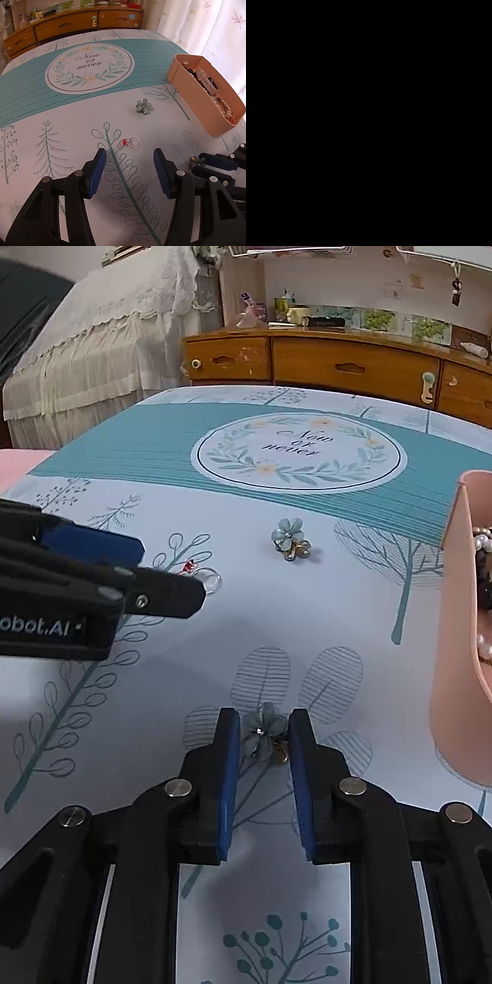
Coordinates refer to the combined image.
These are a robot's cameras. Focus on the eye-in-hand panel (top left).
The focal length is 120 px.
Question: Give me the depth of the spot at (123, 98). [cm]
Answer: About 17.8 centimeters.

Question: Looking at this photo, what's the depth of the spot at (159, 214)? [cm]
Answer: About 10.1 centimeters.

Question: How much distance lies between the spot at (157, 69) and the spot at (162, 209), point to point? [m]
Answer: About 0.254 meters.

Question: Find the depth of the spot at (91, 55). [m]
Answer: About 0.236 meters.

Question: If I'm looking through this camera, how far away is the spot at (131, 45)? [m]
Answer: About 0.280 meters.

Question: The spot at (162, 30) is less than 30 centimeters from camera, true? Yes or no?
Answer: No.

